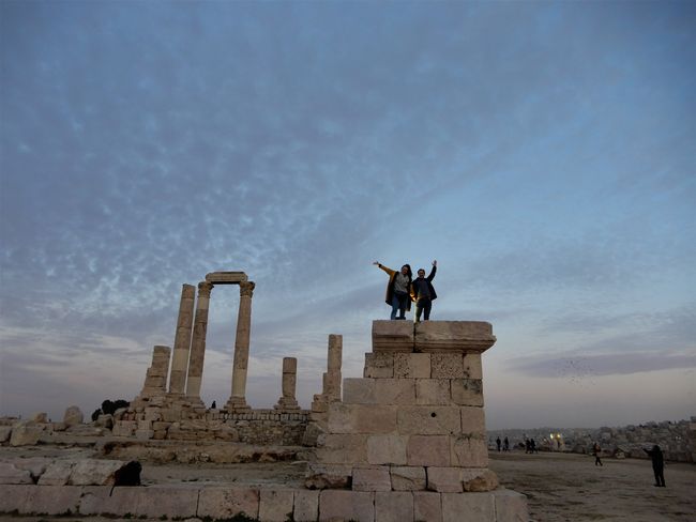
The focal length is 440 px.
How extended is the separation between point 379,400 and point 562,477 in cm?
1209

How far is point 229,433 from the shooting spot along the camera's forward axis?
2134 cm

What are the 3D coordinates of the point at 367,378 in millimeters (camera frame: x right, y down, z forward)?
(326, 1930, 7188)

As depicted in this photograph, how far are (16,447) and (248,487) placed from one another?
14284 mm

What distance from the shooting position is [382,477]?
21.7ft

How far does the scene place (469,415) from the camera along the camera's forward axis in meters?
6.93

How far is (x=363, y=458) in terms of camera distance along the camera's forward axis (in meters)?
6.79

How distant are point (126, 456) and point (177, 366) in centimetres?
942

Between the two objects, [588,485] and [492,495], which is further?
[588,485]

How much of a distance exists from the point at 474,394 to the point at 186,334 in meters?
20.6

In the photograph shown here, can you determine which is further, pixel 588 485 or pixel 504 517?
pixel 588 485

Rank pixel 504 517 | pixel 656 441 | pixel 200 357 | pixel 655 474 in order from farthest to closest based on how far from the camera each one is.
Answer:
1. pixel 656 441
2. pixel 200 357
3. pixel 655 474
4. pixel 504 517

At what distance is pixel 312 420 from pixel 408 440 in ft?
58.4

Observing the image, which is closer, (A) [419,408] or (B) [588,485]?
(A) [419,408]

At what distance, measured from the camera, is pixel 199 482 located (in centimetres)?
797

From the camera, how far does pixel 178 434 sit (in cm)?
2064

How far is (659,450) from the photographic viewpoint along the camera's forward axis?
13.4m

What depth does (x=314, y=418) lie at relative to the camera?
2341cm

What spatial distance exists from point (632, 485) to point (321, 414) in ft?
47.3

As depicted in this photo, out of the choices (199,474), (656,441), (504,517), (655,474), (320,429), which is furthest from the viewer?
(656,441)

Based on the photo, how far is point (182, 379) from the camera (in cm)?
2391

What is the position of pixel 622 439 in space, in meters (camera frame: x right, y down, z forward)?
(22.27, 14.46, 35.41)

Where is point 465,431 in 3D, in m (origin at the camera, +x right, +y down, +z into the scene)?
(1.84, 2.68, 6.86)
